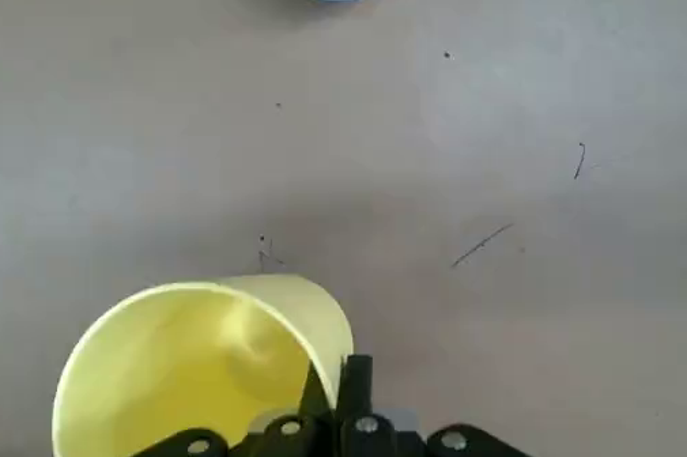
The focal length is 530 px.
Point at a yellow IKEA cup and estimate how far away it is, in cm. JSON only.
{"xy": [180, 357], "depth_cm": 18.4}
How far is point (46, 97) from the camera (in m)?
0.33
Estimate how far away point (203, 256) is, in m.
0.33
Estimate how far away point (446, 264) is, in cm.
31.4
